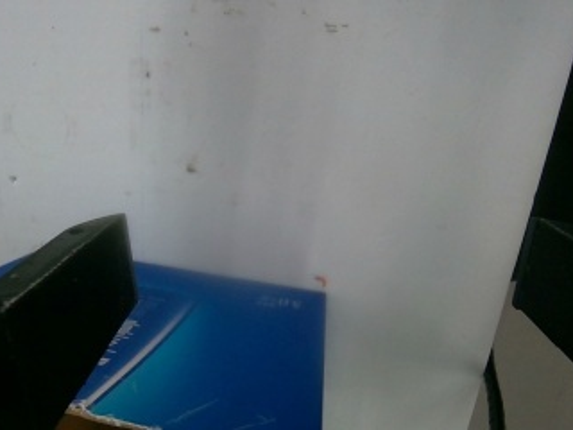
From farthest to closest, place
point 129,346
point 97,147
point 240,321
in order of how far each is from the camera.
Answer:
point 97,147 → point 240,321 → point 129,346

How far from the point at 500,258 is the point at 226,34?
26.3cm

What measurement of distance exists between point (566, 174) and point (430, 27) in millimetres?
153

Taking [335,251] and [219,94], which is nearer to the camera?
[219,94]

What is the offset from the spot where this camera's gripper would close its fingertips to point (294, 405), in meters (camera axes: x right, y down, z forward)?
(-0.005, 0.089, 0.083)

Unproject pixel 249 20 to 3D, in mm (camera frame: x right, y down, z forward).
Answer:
(-26, -136, 271)

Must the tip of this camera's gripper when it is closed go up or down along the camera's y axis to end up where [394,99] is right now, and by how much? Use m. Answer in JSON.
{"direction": "up", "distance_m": 0.089}

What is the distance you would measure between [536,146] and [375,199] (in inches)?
4.62

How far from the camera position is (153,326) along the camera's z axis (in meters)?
0.25

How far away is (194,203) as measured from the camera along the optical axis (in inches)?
12.20

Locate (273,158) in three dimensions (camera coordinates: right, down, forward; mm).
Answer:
(-10, -43, 294)

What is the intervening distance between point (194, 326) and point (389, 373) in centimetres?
18.0

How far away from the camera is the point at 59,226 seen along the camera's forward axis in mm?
328

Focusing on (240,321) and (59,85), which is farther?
(59,85)

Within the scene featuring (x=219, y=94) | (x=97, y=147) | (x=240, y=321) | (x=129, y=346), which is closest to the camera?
(x=129, y=346)

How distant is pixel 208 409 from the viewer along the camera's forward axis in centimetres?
18.9

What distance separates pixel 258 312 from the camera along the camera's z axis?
0.28 meters

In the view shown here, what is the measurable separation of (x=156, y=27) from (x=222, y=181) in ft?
0.39

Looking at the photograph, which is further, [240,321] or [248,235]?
[248,235]

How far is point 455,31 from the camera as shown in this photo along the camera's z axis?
25.9 centimetres

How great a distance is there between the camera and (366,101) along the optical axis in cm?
27.7

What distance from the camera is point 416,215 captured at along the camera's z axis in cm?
29.5

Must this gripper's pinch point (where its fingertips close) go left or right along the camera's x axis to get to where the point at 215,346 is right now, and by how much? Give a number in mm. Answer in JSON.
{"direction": "left", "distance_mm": 52}

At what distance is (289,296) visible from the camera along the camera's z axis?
0.30 meters

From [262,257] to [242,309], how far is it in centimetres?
5.1

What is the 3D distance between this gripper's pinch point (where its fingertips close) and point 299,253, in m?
0.20

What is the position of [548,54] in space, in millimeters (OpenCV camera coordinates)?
(174, -107, 257)
